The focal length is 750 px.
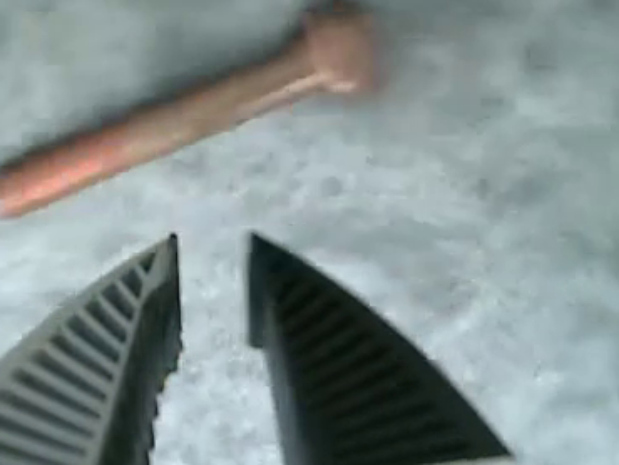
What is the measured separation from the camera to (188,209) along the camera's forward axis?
0.491ft

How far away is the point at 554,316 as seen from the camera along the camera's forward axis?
0.20 m

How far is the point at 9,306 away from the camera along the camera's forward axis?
6.02 inches

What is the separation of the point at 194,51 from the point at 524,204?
85 millimetres

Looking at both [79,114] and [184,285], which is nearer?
[79,114]

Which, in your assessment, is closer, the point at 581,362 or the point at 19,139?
the point at 19,139

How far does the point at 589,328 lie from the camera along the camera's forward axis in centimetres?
20.6

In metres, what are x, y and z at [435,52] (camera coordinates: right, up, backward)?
(0.024, 0.034, -0.142)

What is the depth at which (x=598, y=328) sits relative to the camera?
206mm

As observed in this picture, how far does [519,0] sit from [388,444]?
9.1cm

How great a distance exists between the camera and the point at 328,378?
0.317ft

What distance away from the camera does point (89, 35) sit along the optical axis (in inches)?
4.83

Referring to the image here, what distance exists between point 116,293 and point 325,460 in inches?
1.71

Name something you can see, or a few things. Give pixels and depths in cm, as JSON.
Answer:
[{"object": "copper bolt", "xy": [181, 114], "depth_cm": 13.6}]

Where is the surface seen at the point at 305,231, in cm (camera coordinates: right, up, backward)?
(-0.1, 0.0, -16.1)

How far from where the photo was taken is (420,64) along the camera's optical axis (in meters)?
0.14

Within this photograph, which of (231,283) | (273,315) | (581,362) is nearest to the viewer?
(273,315)

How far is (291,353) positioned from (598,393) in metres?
0.15
